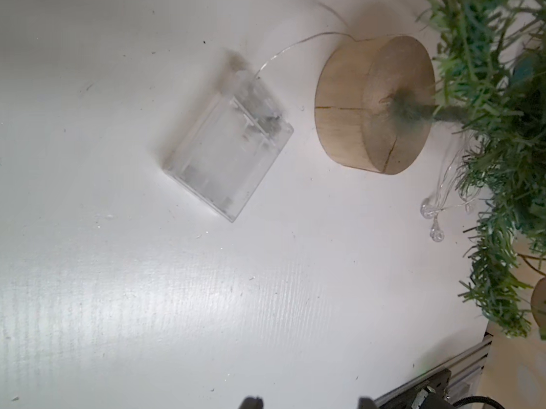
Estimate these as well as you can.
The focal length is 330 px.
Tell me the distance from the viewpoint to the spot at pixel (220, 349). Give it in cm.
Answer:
Close to 26.1 cm.
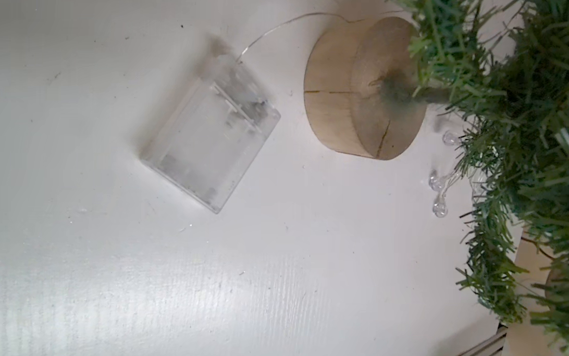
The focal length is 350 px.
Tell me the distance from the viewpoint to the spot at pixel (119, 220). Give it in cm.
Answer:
Close to 21.3 cm.
